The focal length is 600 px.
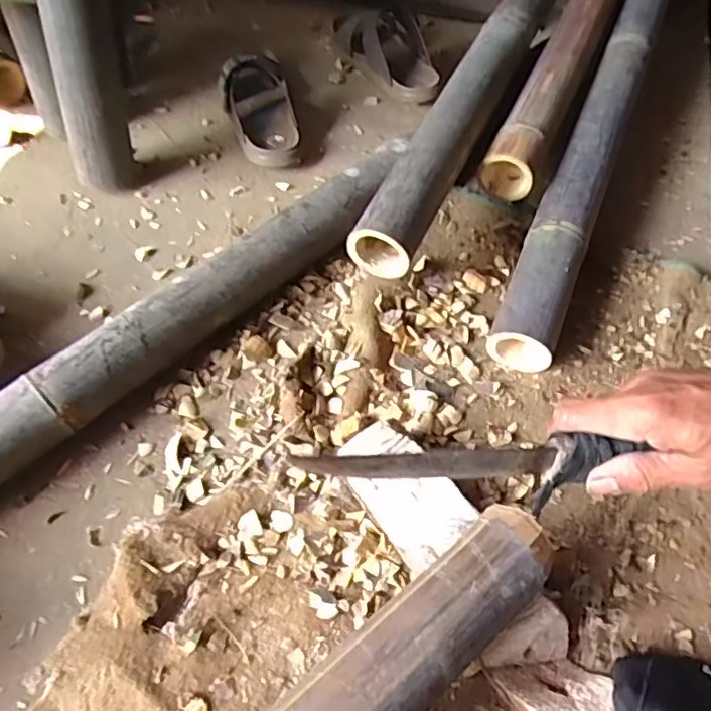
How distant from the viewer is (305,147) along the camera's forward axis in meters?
0.823

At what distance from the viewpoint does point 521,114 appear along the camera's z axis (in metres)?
0.709

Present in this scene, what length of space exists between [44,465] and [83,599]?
0.441 feet

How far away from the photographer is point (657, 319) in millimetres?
671

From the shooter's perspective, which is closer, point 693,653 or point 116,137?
point 693,653

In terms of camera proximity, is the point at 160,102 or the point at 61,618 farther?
the point at 160,102

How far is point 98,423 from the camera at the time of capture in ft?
1.922

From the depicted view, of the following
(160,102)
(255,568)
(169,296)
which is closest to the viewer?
(255,568)

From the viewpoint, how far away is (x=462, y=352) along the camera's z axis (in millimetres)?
640

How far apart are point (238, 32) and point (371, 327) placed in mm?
664

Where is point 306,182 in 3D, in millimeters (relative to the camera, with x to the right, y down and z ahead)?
(-66, -234, 811)

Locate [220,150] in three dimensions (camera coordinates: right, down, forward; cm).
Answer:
(-19.1, -29.0, 84.5)

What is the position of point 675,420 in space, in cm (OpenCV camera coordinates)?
(18.7, 3.8, 34.9)

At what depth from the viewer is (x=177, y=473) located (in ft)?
1.832

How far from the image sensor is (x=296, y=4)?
108.6 centimetres

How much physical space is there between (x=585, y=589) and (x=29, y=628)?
17.90 inches

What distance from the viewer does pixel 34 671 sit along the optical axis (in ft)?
1.485

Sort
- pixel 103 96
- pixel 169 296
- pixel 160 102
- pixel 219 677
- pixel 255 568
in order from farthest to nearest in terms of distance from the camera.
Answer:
pixel 160 102 > pixel 103 96 > pixel 169 296 > pixel 255 568 > pixel 219 677

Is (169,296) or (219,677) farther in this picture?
(169,296)

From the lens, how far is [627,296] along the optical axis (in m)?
0.693

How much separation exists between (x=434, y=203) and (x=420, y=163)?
0.046 m

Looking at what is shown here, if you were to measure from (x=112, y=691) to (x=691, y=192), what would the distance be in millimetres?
859

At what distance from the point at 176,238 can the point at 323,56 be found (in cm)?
45.5
